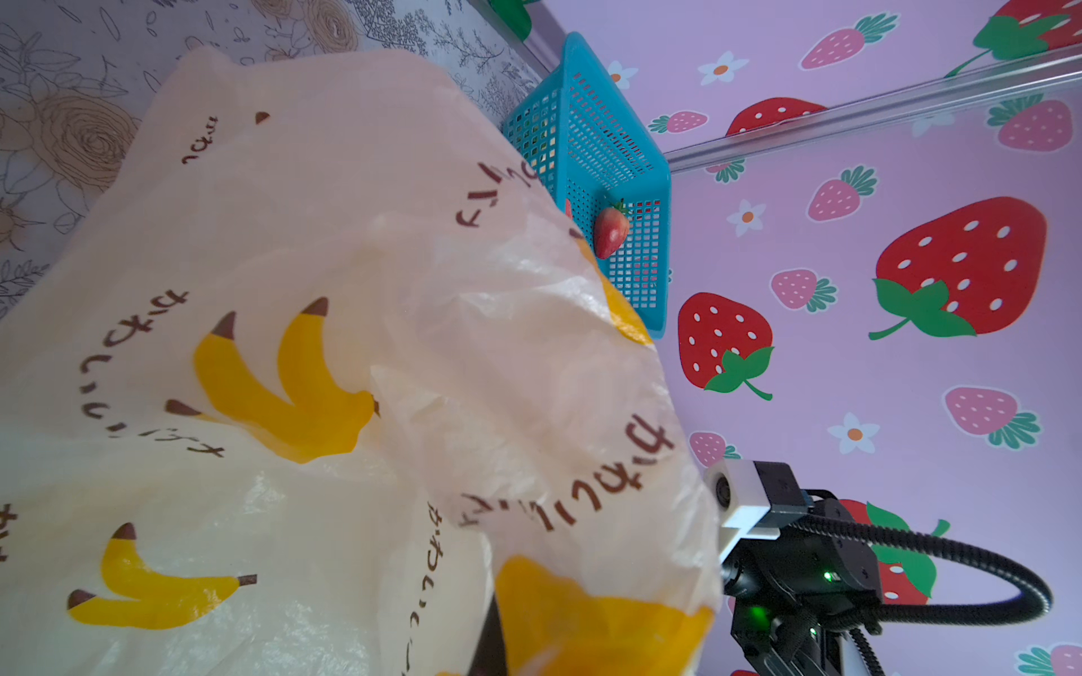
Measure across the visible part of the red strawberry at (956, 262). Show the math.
Actual span ≈ 17.1 cm
Edges: (955, 211), (959, 334)
Apparent span = √((959 − 955)² + (334 − 211)²) = 123 px
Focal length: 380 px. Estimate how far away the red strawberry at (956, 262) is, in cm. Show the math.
Distance from the camera = focal length × actual span ÷ apparent span = 380 × 17.1 ÷ 123 = 52.8 cm
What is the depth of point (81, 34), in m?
0.184
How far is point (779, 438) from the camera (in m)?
0.683
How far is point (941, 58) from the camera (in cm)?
51.2
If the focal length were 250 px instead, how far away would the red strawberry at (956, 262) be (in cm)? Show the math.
Distance from the camera = focal length × actual span ÷ apparent span = 250 × 17.1 ÷ 123 = 34.8 cm
